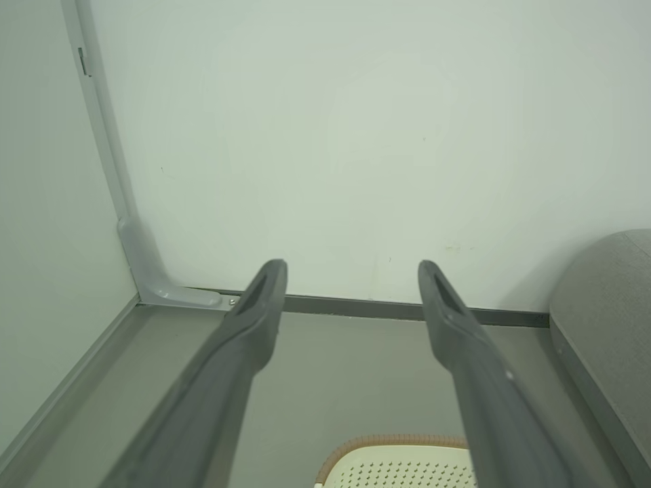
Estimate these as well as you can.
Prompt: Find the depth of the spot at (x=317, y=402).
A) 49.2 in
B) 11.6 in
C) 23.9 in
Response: C

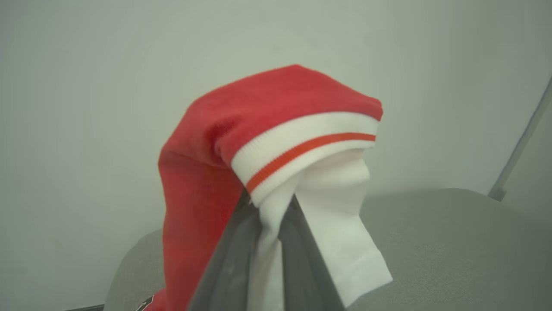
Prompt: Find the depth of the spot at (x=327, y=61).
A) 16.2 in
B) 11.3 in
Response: A

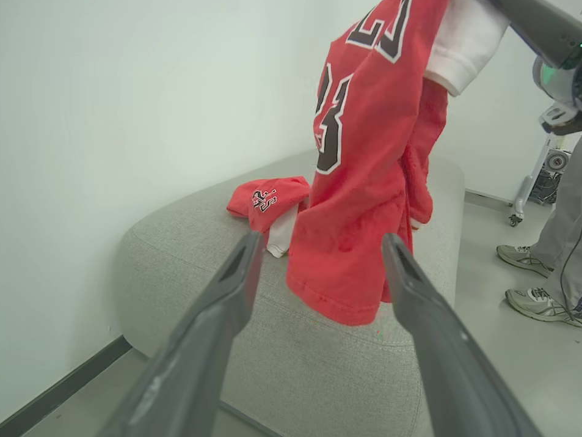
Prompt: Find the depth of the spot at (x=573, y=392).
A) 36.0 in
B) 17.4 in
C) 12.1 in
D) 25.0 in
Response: D

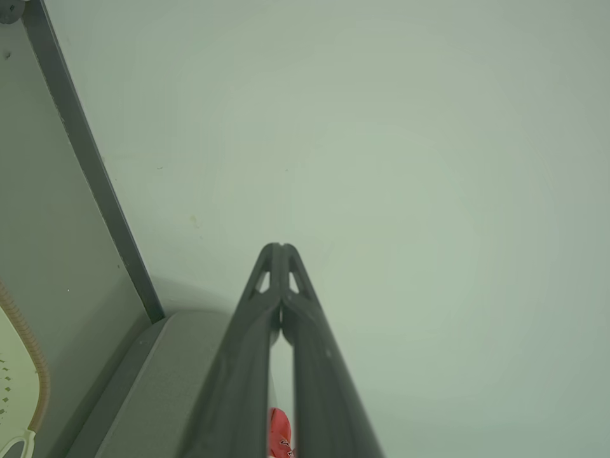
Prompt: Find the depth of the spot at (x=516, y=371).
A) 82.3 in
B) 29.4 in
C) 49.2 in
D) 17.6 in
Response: B

